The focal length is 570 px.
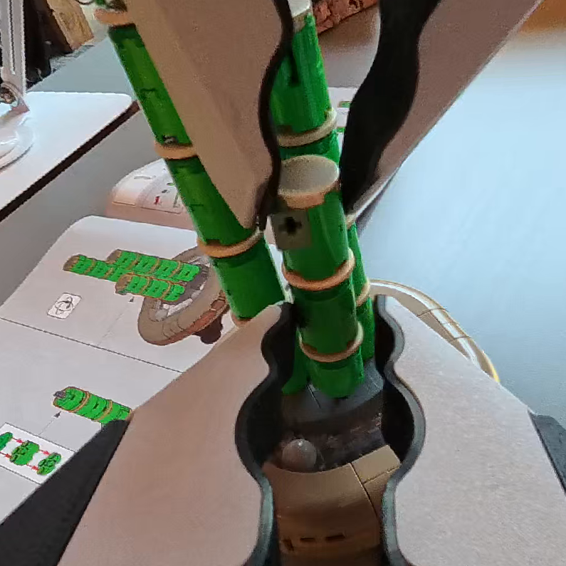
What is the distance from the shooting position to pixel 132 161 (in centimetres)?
45.8

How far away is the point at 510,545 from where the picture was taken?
67 mm

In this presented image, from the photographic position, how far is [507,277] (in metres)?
0.268

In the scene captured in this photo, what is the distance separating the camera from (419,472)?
7.9cm
